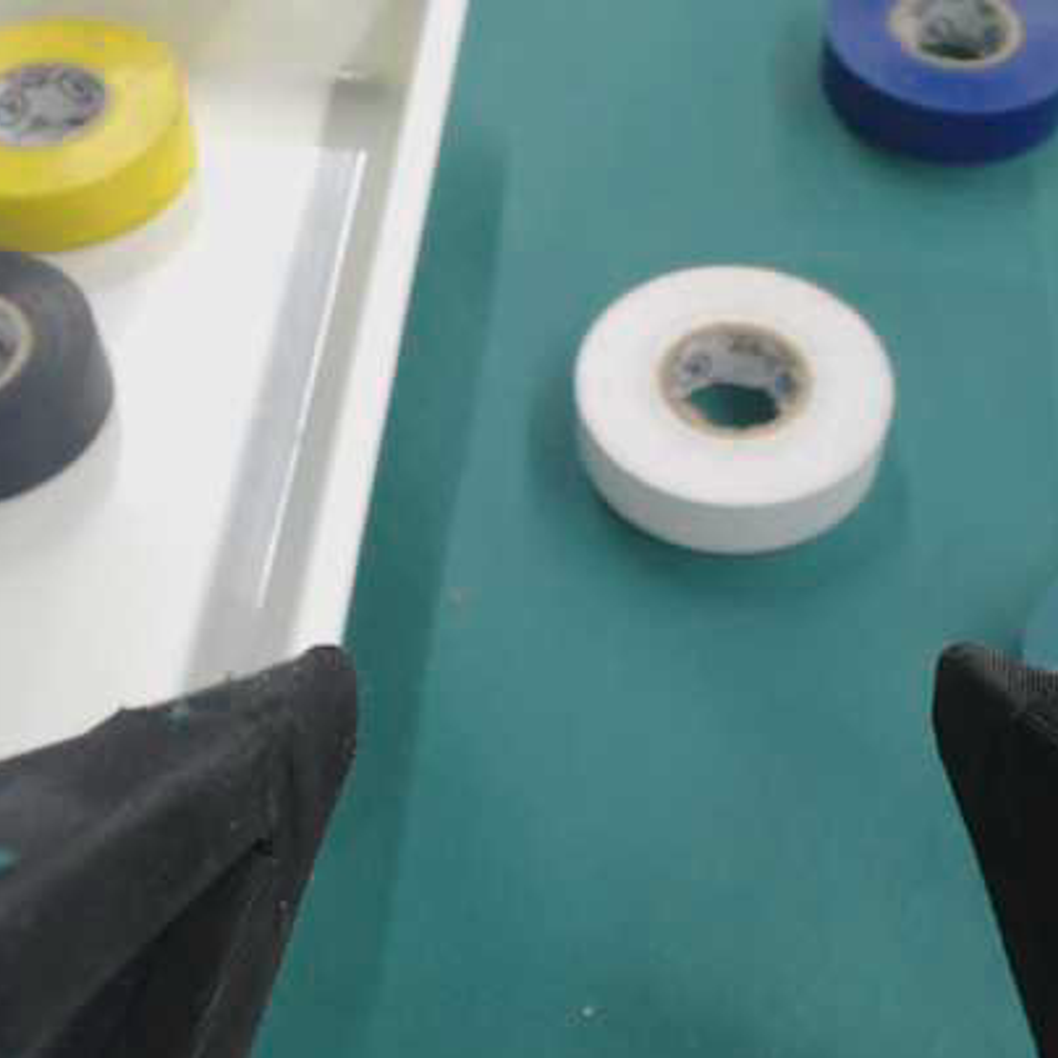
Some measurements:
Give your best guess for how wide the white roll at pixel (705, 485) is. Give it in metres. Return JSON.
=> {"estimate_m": 0.073}
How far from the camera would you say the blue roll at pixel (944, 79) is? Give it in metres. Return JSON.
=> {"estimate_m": 0.462}
